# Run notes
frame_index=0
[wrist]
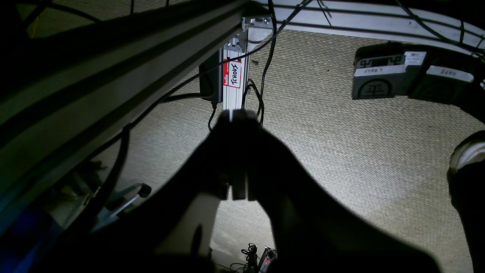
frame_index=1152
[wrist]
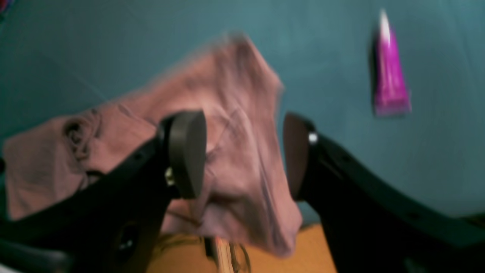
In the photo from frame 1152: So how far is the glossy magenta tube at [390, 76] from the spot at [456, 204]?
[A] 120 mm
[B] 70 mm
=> A
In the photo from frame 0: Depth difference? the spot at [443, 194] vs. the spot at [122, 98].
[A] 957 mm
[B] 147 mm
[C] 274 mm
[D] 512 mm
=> D
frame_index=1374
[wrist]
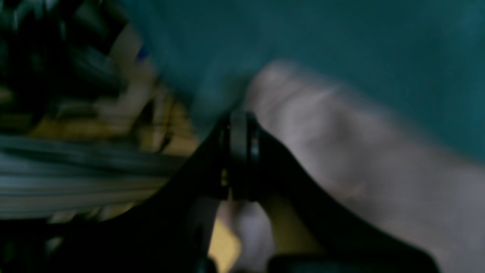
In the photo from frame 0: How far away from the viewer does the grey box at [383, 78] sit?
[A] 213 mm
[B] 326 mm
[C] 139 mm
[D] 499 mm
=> D
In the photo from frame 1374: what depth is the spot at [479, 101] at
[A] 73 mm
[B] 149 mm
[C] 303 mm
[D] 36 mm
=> B
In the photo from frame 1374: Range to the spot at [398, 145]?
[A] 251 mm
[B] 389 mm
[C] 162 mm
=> C
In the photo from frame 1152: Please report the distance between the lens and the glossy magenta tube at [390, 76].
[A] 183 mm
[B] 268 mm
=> A
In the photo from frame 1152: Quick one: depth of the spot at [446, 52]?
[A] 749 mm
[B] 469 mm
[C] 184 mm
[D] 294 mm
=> C
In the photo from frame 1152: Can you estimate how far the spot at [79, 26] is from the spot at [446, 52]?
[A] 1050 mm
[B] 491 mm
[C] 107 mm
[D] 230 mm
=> B
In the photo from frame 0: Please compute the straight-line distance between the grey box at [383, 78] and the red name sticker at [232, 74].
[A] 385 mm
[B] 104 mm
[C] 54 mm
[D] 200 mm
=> A
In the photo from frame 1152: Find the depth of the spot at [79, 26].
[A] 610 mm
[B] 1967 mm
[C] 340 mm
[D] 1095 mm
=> C
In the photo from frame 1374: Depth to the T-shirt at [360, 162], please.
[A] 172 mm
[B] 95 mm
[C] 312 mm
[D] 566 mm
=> A
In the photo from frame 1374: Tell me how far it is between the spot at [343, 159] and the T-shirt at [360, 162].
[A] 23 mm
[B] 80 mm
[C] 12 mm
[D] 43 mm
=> C
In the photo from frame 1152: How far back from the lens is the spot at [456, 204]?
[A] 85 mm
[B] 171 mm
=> B
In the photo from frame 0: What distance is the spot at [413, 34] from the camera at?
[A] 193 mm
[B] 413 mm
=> B
